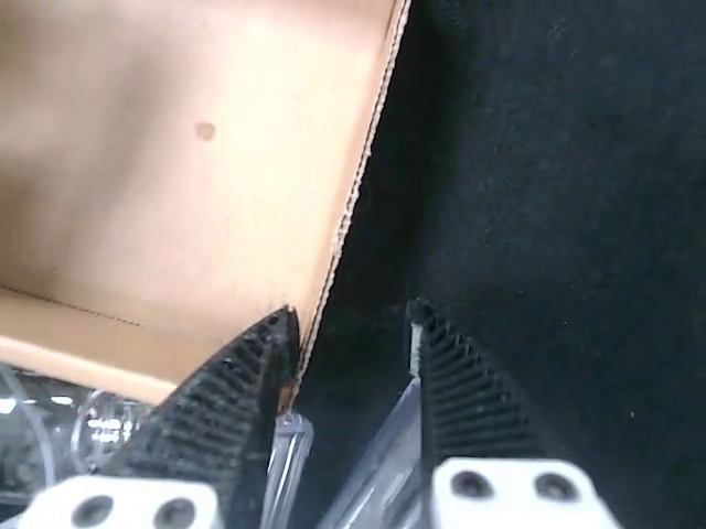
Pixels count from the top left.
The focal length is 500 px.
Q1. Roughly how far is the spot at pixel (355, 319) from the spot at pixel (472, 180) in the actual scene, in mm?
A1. ~64mm

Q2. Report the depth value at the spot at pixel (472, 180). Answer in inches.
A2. The camera is 6.9in from the spot at pixel (472, 180).

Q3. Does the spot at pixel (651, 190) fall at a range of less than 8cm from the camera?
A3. nope

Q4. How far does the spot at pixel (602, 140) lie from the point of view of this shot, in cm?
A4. Roughly 17.8cm from the viewpoint.

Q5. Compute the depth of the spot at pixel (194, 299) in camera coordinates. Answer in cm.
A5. Somewhere near 16.1cm.

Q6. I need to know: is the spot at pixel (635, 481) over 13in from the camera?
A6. nope

